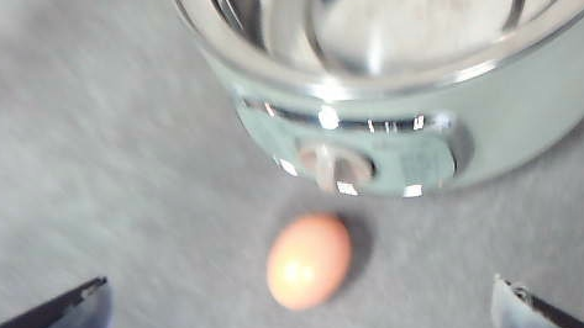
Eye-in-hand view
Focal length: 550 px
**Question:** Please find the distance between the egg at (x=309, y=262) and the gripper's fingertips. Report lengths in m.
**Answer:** 0.177 m

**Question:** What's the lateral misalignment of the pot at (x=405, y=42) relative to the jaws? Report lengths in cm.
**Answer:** right by 5.9 cm

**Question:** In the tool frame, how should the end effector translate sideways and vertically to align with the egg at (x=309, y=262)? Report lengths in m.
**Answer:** left by 0.003 m / down by 0.079 m

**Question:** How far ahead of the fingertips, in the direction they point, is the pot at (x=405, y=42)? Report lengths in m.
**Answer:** 0.251 m

